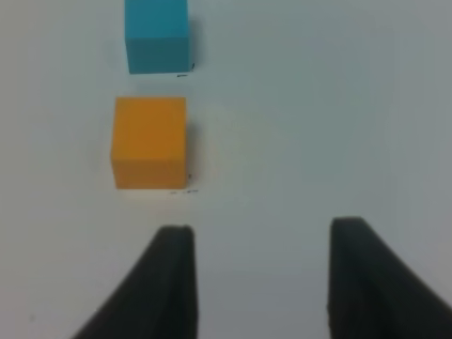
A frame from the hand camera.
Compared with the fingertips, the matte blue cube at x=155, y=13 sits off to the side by 4.4 cm left.
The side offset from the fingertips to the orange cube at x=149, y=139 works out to 4.4 cm left.
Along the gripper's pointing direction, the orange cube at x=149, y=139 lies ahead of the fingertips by 22.5 cm.
